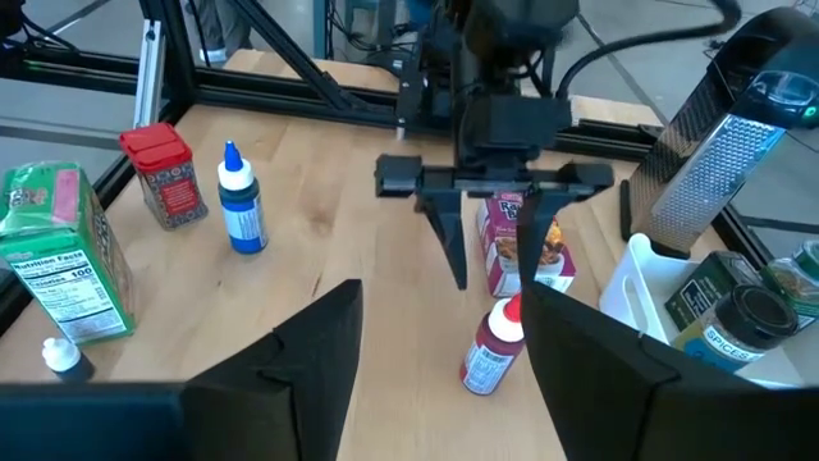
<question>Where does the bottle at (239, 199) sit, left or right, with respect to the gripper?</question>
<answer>left</answer>
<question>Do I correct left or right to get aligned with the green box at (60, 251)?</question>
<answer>left</answer>
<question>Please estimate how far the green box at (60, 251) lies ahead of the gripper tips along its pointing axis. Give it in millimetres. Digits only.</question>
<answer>141</answer>
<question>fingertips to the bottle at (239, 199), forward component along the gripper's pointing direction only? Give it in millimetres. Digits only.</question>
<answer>250</answer>
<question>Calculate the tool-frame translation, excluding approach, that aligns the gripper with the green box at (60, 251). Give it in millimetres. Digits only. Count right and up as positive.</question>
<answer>[-229, -49]</answer>
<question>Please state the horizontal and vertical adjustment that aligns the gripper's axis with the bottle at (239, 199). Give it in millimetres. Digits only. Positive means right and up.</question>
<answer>[-157, -47]</answer>
